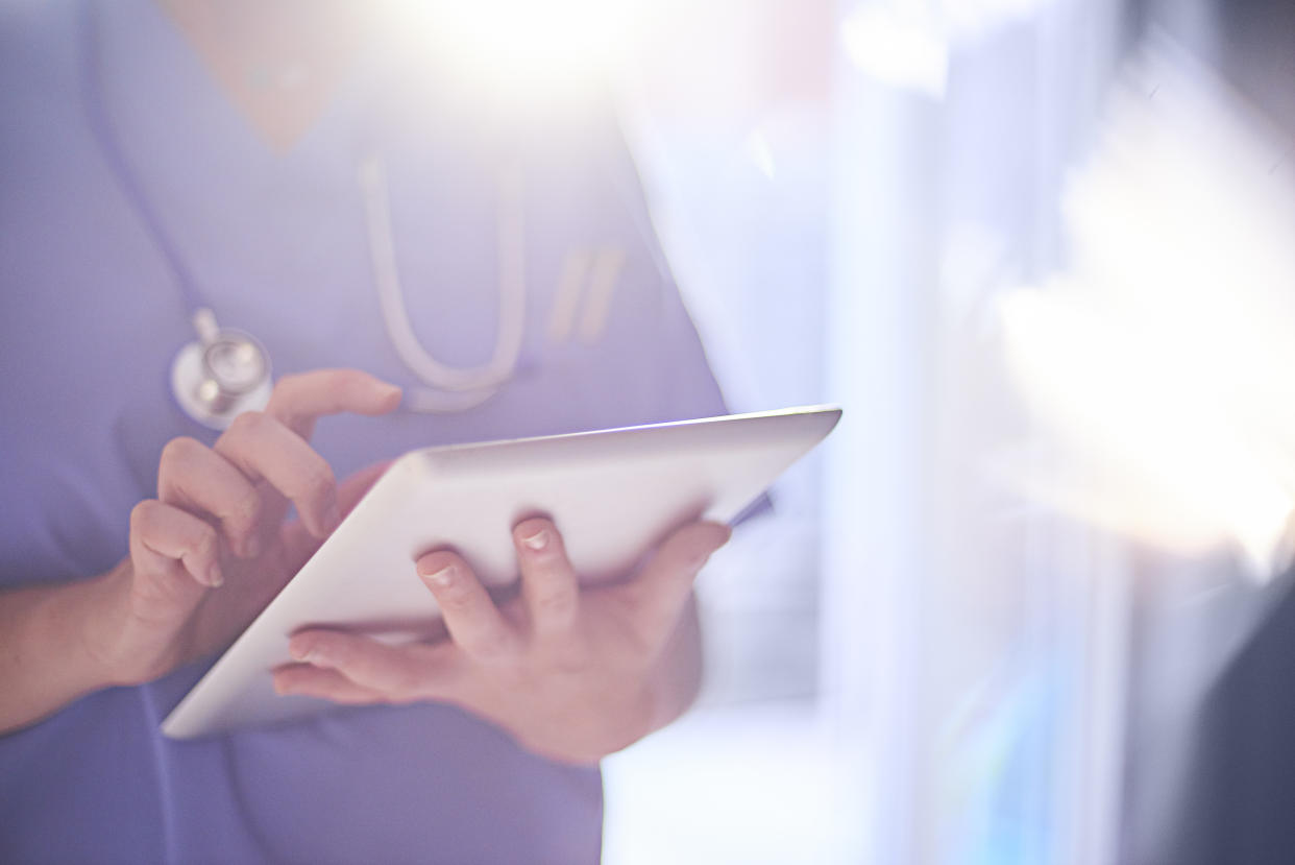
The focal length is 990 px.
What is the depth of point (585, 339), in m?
0.543
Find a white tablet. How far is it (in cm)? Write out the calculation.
Pixel: (483, 517)
Endpoints: (162, 724), (825, 407)
Size in the image = √((825 - 162)² + (724 - 407)²) = 735 px
True size ≈ 25.9 cm
Depth = focal length · true size / size in the image = 990 · 25.9 / 735 = 34.9 cm
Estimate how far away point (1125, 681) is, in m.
0.639
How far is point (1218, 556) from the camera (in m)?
0.595
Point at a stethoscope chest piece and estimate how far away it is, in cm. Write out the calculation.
Pixel: (220, 374)
Endpoints: (208, 309), (228, 425)
Size in the image = √((228 - 208)² + (425 - 309)²) = 118 px
True size ≈ 5.2 cm
Depth = focal length · true size / size in the image = 990 · 5.2 / 118 = 43.6 cm
